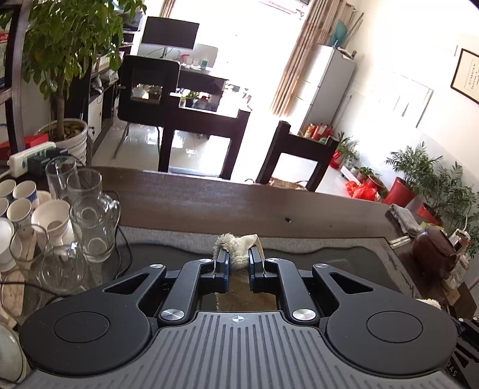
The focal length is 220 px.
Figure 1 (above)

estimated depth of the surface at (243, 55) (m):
3.07
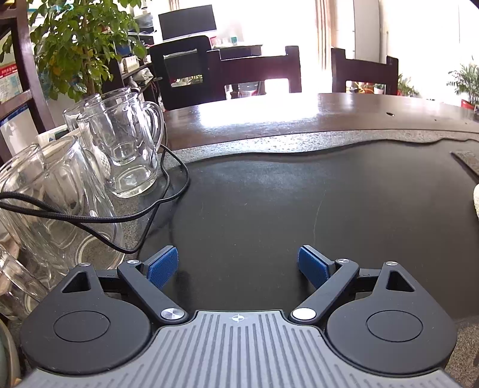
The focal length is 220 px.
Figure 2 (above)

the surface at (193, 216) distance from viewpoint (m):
0.20
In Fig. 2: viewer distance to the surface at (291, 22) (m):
2.58
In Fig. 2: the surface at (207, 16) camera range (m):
1.80
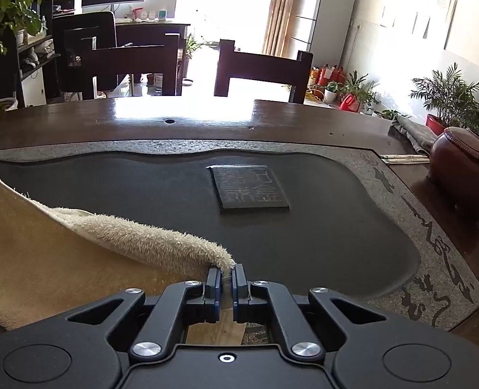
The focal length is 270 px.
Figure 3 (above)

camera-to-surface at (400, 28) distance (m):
2.17
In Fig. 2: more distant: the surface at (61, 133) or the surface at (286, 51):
surface at (286, 51)
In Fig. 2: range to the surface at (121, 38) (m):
0.83
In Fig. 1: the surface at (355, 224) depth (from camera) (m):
0.69
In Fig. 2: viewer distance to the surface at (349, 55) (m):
2.55
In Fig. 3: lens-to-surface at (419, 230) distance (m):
0.36
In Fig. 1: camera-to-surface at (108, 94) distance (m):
1.75
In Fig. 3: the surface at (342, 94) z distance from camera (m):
2.92
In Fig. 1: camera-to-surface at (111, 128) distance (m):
2.09
